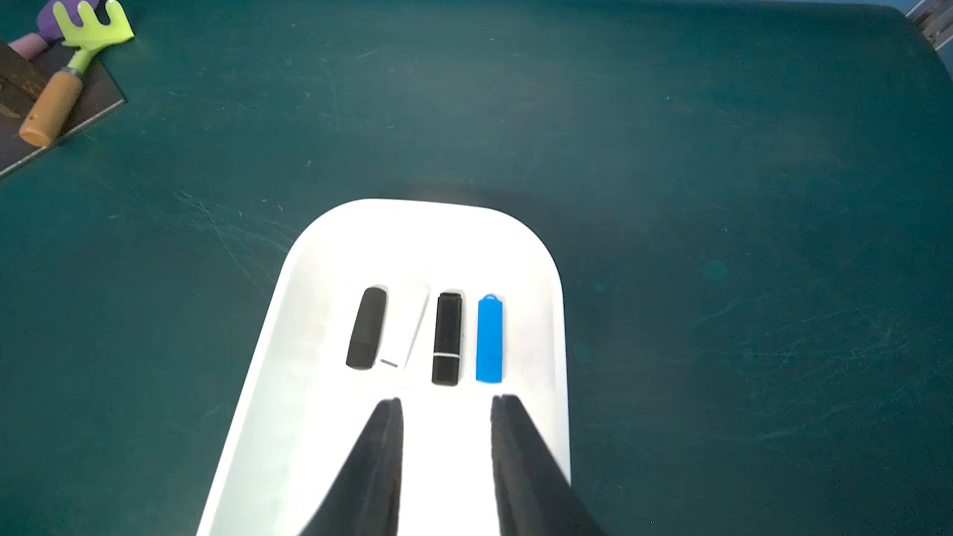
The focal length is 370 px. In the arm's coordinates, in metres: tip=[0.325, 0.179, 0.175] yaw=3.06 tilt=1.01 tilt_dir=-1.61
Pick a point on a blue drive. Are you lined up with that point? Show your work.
Blue drive: pixel (491, 308)
Where the gripper would land if it went straight down: (453, 446)
Error right in the picture: about 0.029 m
Error up in the picture: about 0.081 m
Picture right, in the arm's axes = (cos(yaw), sin(yaw)) = (cos(3.06), sin(3.06)) = (-0.997, 0.082)
Picture up, in the arm's axes = (-sin(yaw), cos(yaw)) = (-0.082, -0.997)
Move = error right * picture right + error up * picture up = 0.029 * (-0.997, 0.082) + 0.081 * (-0.082, -0.997) = (-0.036, -0.078) m
Target = tip + move = (0.325, 0.179) + (-0.036, -0.078) = (0.289, 0.101) m
Length of the move = sqrt((-0.036)^2 + (-0.078)^2) = 0.086 m
Lined up (within 0.02 m)? 0.086 >= 0.02, so no
